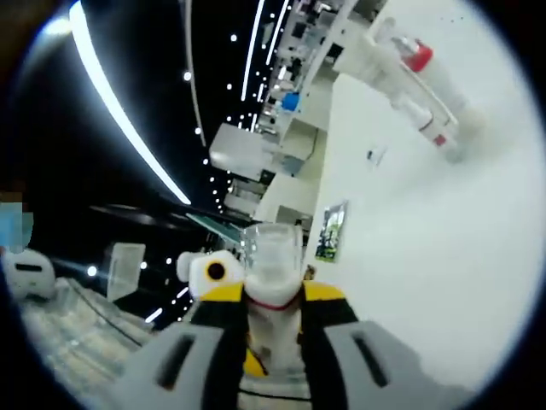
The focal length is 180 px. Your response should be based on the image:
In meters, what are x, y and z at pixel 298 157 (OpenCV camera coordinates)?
(0.544, -0.994, 3.777)

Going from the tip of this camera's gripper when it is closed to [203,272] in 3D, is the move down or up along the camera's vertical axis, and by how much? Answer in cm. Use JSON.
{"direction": "down", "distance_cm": 2.4}

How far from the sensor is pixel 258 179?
475.2 cm

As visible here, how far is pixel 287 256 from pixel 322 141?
342.3 centimetres

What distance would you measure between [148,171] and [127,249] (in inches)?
56.80

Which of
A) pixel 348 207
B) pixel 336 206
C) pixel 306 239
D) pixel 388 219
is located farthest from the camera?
pixel 306 239

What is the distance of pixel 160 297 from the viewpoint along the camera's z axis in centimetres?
356.2

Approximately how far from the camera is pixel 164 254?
3686 mm

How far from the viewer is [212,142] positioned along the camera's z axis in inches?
179.08

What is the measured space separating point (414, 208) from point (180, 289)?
5.51 metres

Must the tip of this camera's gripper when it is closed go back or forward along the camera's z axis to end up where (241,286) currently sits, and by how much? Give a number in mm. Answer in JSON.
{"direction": "back", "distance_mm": 27}

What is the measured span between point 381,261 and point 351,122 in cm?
45.5

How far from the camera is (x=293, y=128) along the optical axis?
11.759 ft

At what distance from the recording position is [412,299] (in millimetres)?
149

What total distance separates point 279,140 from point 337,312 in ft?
13.30

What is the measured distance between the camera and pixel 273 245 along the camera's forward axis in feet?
0.31

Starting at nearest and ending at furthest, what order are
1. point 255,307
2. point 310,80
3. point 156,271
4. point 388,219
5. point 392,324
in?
1. point 255,307
2. point 392,324
3. point 388,219
4. point 310,80
5. point 156,271

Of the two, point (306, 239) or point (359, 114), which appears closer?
point (359, 114)

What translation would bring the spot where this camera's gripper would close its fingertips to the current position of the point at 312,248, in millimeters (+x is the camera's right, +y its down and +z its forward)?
(110, 82, 399)

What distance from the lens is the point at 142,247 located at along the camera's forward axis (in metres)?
2.42

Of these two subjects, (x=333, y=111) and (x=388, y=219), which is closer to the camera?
(x=388, y=219)

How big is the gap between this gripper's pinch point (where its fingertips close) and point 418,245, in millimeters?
188

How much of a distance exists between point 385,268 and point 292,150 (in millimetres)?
3661

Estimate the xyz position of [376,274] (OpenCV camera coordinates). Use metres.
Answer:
(0.166, 0.115, 0.236)

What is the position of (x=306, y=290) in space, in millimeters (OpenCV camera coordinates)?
(19, 50, 92)

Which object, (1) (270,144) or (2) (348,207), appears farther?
(1) (270,144)

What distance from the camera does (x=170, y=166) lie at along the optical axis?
10.873ft
